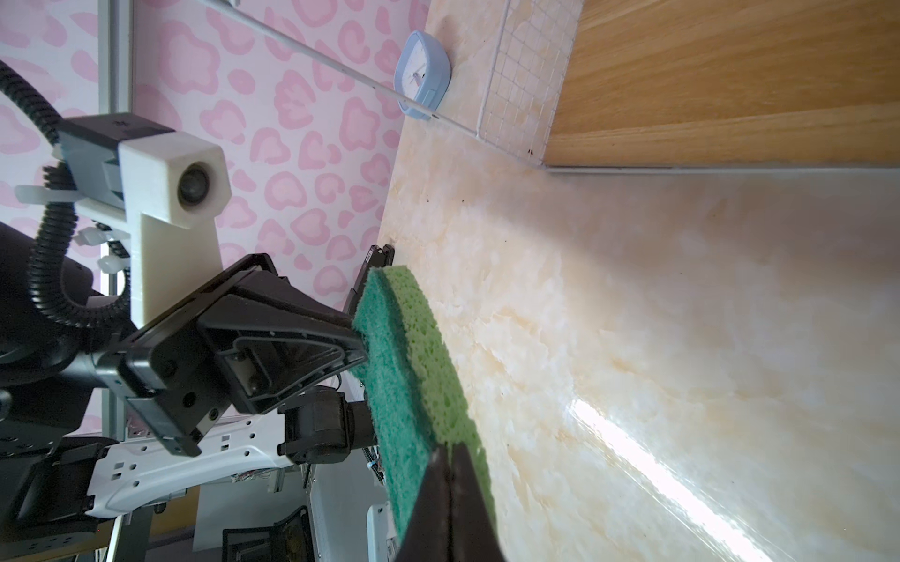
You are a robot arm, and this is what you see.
The horizontal and vertical correction to target the green sponge at x=408, y=375 is 1.6 centimeters to the left and 0.4 centimeters up.
The camera is separated from the green sponge at x=408, y=375 by 12.0 centimeters.
